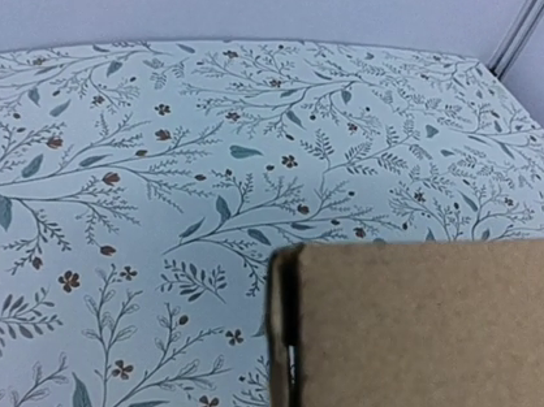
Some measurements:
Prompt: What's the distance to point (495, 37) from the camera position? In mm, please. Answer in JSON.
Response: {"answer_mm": 727}

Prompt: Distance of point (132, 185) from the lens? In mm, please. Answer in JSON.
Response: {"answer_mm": 374}

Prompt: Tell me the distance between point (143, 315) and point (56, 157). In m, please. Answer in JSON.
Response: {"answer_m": 0.176}

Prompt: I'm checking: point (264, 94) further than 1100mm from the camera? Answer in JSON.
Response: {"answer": false}

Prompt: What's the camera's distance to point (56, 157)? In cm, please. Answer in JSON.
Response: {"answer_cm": 37.3}

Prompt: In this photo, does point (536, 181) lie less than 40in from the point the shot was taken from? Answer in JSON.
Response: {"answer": true}

